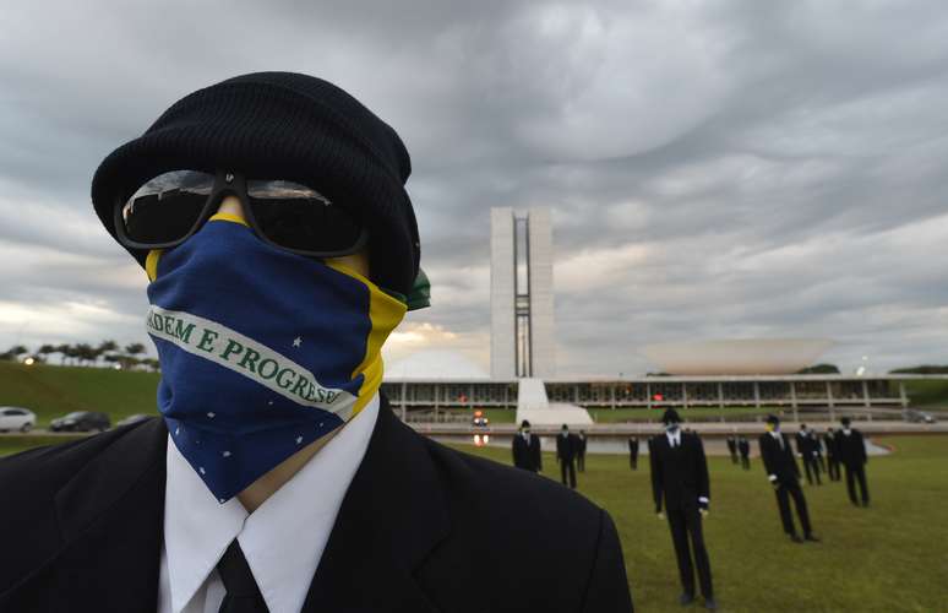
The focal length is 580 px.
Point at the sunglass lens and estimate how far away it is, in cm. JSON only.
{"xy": [303, 218], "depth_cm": 33.3}
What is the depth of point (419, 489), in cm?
34.7
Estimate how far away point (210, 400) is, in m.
0.313
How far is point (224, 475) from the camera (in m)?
0.313
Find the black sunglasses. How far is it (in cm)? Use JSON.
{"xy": [260, 205], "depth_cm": 33.1}
